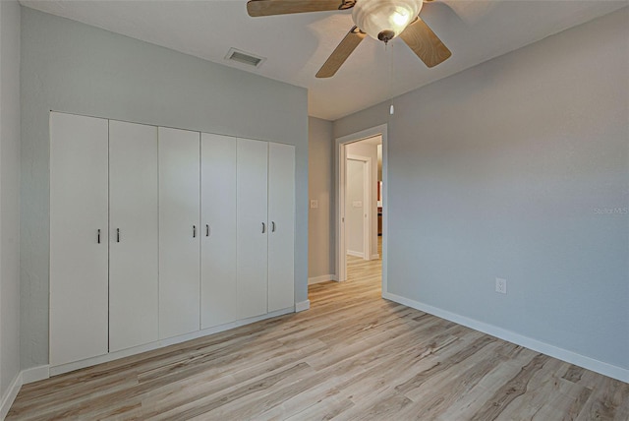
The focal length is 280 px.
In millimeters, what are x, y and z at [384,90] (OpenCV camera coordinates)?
(834, -1418, 3283)

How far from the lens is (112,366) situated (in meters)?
2.09

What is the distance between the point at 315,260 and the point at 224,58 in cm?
292

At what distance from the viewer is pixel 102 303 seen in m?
2.12

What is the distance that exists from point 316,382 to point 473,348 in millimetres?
1402

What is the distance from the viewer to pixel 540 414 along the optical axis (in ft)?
5.27

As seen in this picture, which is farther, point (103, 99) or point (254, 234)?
point (254, 234)

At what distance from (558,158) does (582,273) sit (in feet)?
2.92

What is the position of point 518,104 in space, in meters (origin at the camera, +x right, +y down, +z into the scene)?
(1.75, -0.91, 2.38)

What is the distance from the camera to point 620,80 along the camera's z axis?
1.89 meters

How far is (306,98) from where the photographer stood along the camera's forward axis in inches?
127

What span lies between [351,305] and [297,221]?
1212mm

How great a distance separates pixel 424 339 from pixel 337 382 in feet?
3.35

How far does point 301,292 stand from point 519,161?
8.21 ft

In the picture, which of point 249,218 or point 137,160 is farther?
point 249,218

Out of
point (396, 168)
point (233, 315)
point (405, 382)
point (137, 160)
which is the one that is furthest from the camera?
point (396, 168)

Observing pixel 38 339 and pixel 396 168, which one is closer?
pixel 38 339

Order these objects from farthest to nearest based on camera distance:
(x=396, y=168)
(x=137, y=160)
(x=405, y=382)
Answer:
(x=396, y=168), (x=137, y=160), (x=405, y=382)

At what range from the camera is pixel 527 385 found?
1868 millimetres

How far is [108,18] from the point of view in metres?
2.02

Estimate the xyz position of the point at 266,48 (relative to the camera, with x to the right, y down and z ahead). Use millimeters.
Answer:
(-416, -1412, 2414)

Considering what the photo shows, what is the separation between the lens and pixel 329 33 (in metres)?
2.20

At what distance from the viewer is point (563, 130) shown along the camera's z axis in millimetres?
2143
